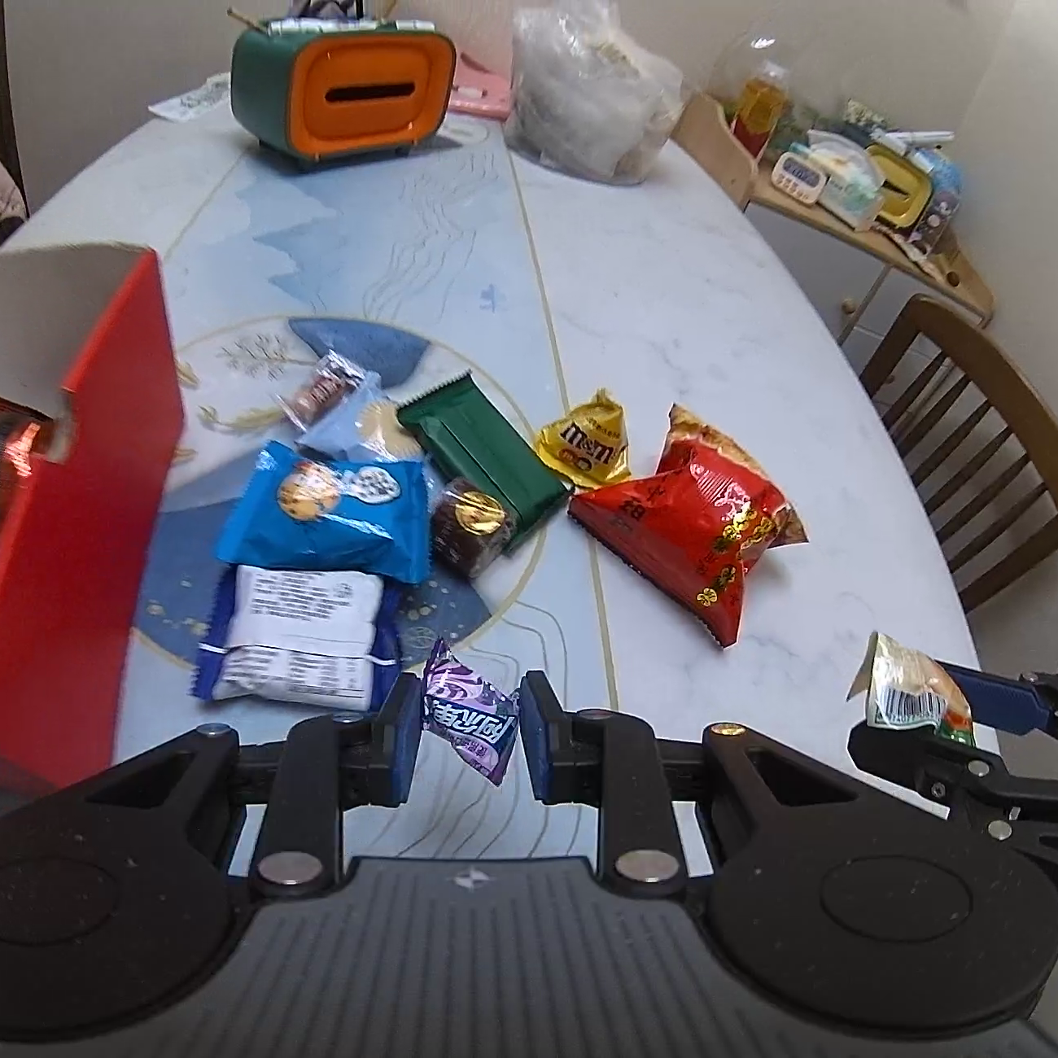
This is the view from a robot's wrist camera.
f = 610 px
The small purple foil-wrapped candy is approximately 1.7cm in width.
The camera's distance to the pale marbled table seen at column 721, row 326 comes out to 46.2cm.
Out of the green bar wrapper and the blue biscuit packet, the one further from the camera is the green bar wrapper.
The length of the small purple foil-wrapped candy is about 2.8cm.
In camera coordinates, the red crinkled snack bag seen at column 697, row 522 has a depth of 26.1cm.
Between the yellow chocolate-candy bag seen at column 587, row 444 and the wooden slat-back chair, the one that lies farther from the camera is the wooden slat-back chair.
